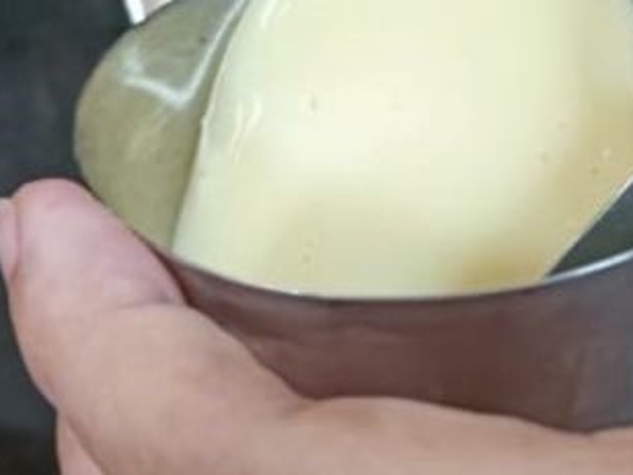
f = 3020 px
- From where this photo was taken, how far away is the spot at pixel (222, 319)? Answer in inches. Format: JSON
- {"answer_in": 11.4}
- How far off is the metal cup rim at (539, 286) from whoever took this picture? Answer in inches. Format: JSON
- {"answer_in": 10.5}
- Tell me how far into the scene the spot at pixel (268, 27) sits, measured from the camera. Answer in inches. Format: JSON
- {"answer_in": 13.0}
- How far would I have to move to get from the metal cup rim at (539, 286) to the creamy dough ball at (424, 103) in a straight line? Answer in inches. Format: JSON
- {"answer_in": 2.2}
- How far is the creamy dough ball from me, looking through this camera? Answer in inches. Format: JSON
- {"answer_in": 12.6}
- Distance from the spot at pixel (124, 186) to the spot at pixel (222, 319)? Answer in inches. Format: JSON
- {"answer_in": 1.3}
